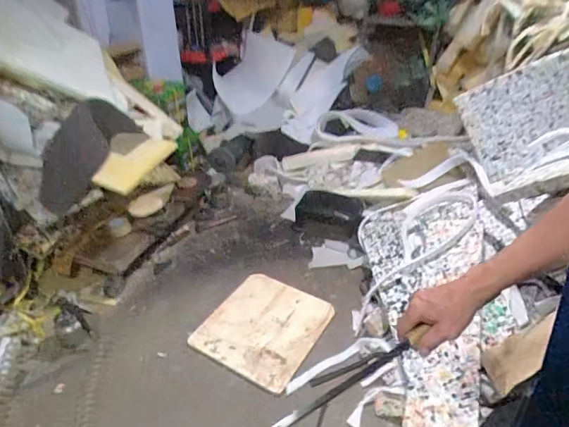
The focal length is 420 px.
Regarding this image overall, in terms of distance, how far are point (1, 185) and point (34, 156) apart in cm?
15.3

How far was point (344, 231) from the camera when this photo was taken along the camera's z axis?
214.8 cm

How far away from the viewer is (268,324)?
1.68m

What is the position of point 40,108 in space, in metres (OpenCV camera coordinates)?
(-0.858, -0.368, 1.461)

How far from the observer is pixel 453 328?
22.32 inches

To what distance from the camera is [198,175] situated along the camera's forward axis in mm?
2469

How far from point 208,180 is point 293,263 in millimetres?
831

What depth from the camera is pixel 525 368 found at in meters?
1.22

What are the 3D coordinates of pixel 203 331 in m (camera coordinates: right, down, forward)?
(-0.322, 0.466, 1.643)

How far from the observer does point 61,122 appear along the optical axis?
1470mm

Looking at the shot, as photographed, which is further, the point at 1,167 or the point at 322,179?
the point at 322,179

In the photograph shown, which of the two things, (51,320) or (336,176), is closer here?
(51,320)

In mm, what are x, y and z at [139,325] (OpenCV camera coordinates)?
(-612, 472, 1758)

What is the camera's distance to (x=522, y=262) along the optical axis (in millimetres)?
522

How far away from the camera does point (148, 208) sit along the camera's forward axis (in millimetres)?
2059

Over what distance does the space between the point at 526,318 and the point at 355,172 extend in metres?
1.35

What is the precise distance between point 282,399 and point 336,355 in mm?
267

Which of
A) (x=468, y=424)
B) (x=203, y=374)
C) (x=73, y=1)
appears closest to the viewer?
(x=468, y=424)

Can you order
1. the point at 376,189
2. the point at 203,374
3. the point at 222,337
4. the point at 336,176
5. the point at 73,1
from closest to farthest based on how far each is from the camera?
the point at 203,374 → the point at 222,337 → the point at 73,1 → the point at 376,189 → the point at 336,176

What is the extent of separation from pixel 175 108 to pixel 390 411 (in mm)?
1948

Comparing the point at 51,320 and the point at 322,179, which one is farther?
the point at 322,179

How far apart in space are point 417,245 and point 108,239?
4.469 ft

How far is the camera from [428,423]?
4.167 ft
